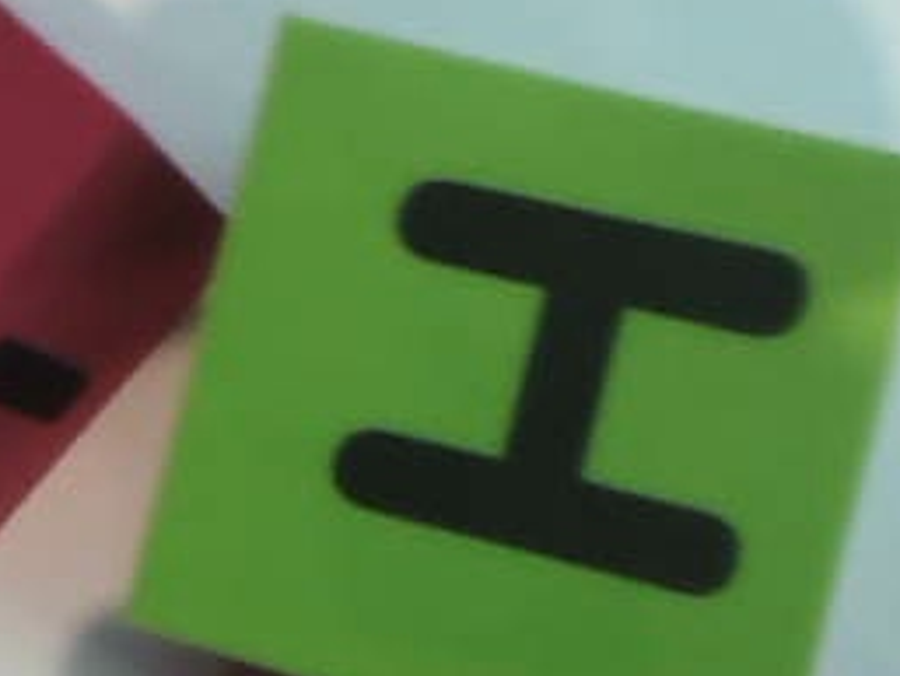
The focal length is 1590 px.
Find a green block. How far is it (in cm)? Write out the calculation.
Pixel: (537, 387)
Edges: (205, 326), (853, 493)
Apparent size = sqrt((853 - 205)^2 + (493 - 326)^2) = 669 px
Actual size: about 5.0 cm
Depth = focal length * actual size / apparent size = 1590 * 5.0 / 669 = 11.9 cm
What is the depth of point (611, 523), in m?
0.118
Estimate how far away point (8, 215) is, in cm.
12.8
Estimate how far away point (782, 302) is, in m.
0.117
